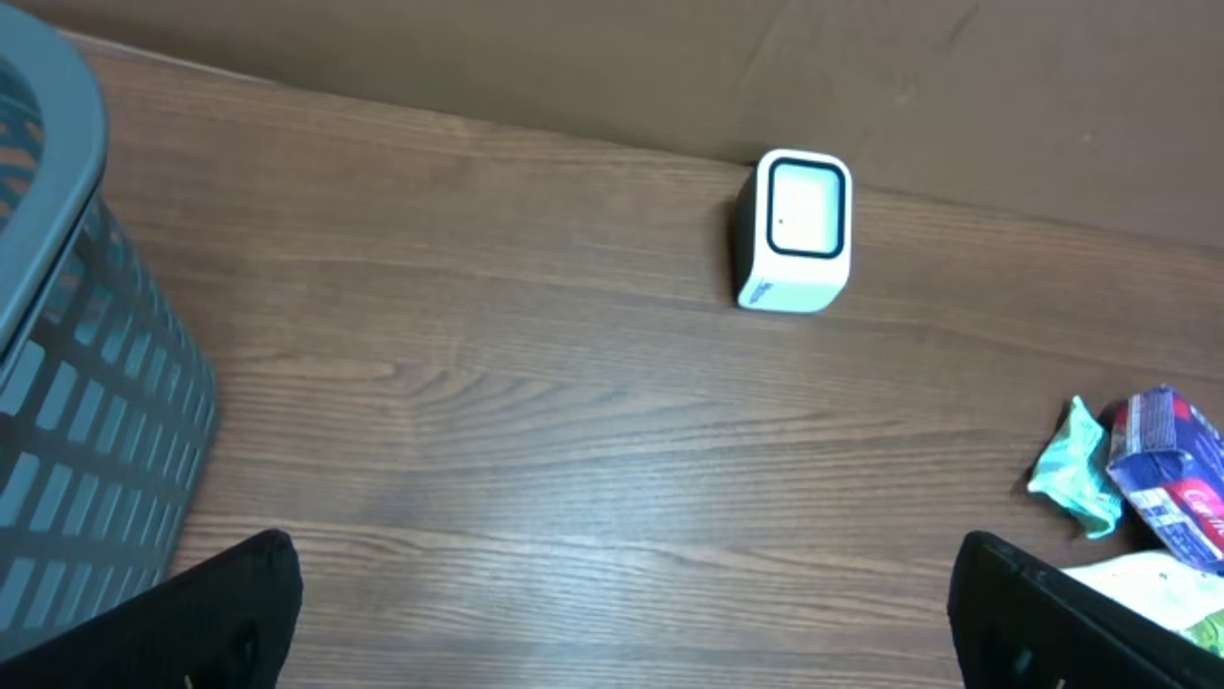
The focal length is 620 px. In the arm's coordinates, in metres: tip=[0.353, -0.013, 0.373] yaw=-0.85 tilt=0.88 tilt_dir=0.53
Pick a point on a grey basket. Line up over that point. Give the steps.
Grey basket: pixel (108, 383)
Going straight down, the gripper lands at: (493, 600)
Offset right in the picture ≈ -0.191 m
Offset up in the picture ≈ 0.088 m
Picture right, in the arm's axes = (cos(yaw), sin(yaw)) = (cos(-0.85), sin(-0.85)) = (0.660, -0.751)
Picture up, in the arm's axes = (-sin(yaw), cos(yaw)) = (0.751, 0.660)
Move = offset right * picture right + offset up * picture up = -0.191 * (0.660, -0.751) + 0.088 * (0.751, 0.660) = (-0.060, 0.202) m
New position = tip + move = (0.353, -0.013) + (-0.060, 0.202) = (0.293, 0.189) m
Distance to move = sqrt((-0.060)^2 + 0.202^2) = 0.211 m
Lined up before the move (within 0.02 m)? 0.211 >= 0.02, so no
